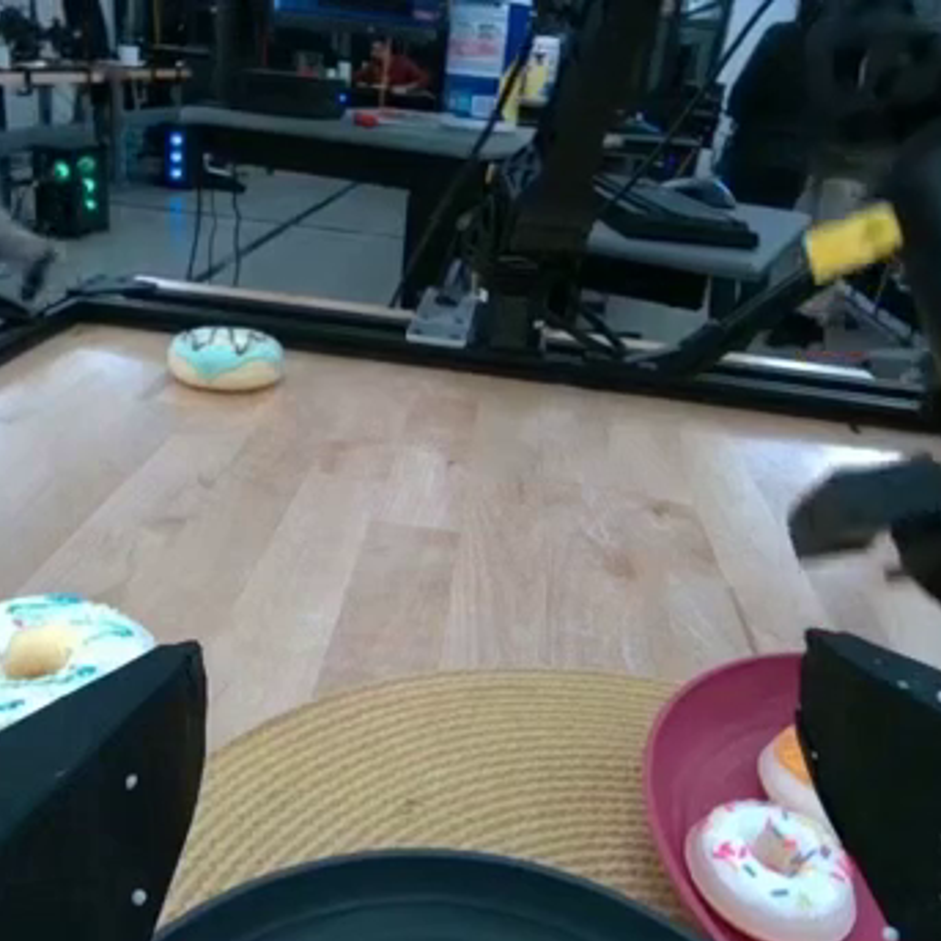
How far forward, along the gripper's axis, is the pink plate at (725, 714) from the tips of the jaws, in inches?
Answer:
Approximately 7.8in
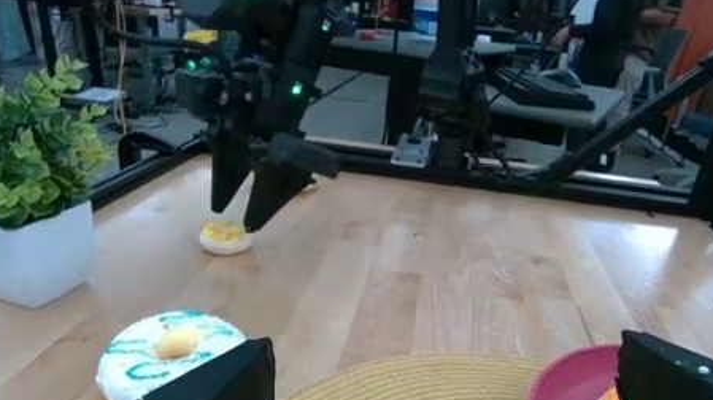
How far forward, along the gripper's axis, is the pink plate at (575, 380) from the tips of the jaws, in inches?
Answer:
Approximately 7.9in
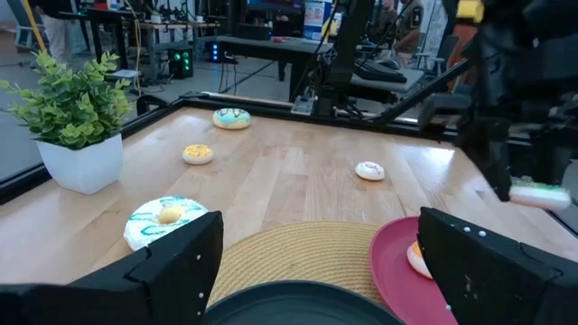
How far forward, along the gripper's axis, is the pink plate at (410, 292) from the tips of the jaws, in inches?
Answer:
Approximately 4.9in
